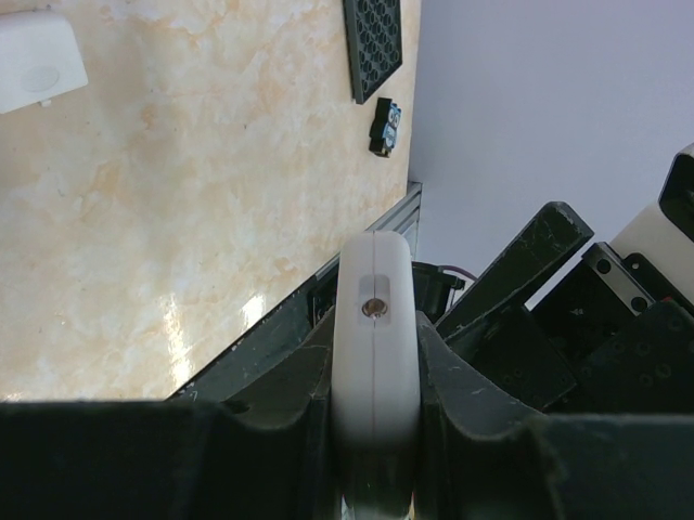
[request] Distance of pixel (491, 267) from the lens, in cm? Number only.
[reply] 19.6
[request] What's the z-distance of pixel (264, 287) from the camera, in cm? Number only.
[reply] 46.0
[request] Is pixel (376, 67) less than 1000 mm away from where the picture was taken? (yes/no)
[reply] Yes.
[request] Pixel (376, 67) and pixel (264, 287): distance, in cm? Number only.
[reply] 30.1
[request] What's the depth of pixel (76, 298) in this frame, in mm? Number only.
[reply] 279
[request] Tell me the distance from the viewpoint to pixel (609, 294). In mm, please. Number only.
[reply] 187
